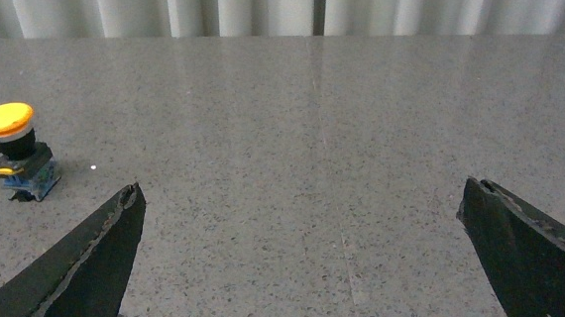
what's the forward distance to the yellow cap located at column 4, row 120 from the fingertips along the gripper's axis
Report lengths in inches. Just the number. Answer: 7
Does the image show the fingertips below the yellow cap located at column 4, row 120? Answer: yes
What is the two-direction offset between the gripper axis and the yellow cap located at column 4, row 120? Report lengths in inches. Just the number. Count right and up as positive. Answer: -8, -3
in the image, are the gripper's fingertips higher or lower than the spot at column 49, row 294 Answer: higher
